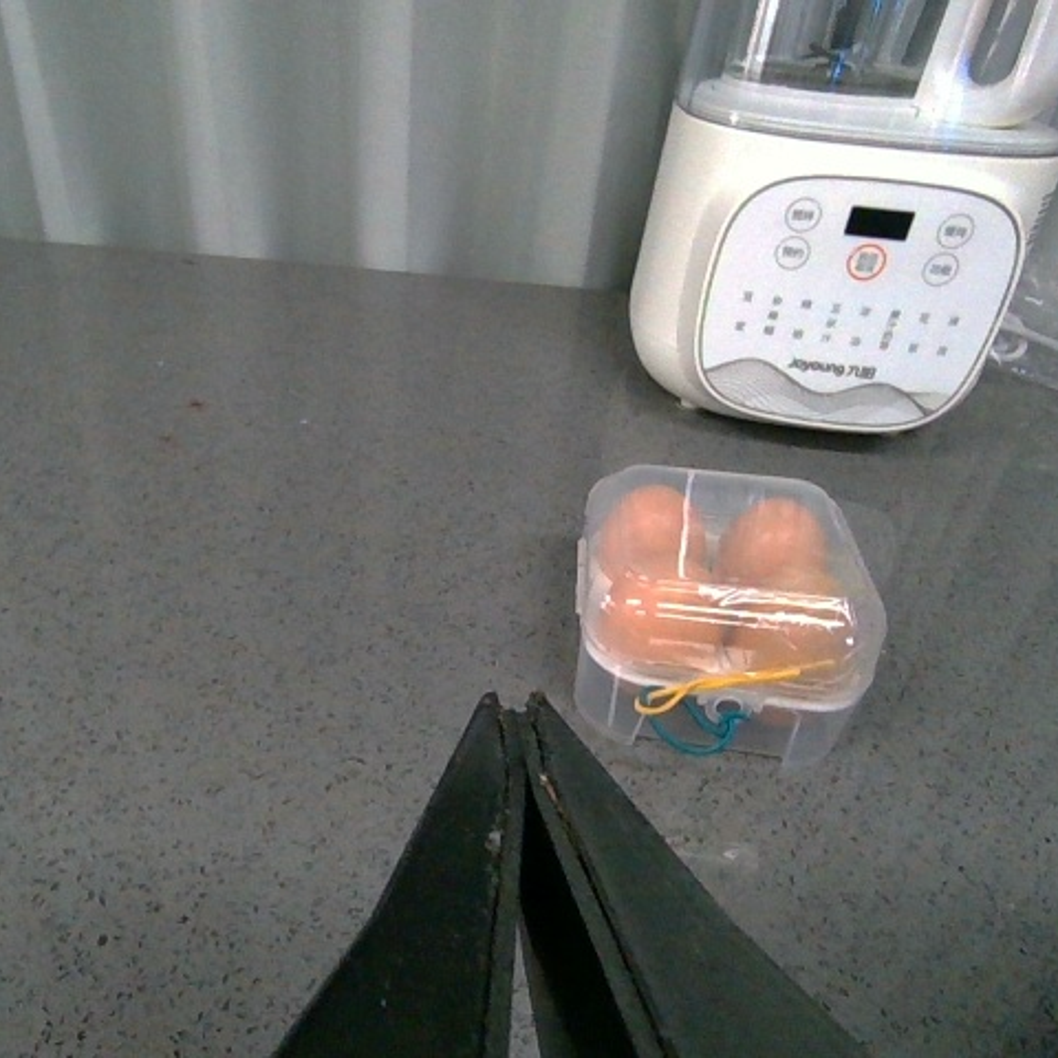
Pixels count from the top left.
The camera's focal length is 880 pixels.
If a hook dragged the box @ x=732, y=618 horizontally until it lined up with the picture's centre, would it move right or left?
Left.
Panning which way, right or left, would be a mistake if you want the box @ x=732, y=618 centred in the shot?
Left.
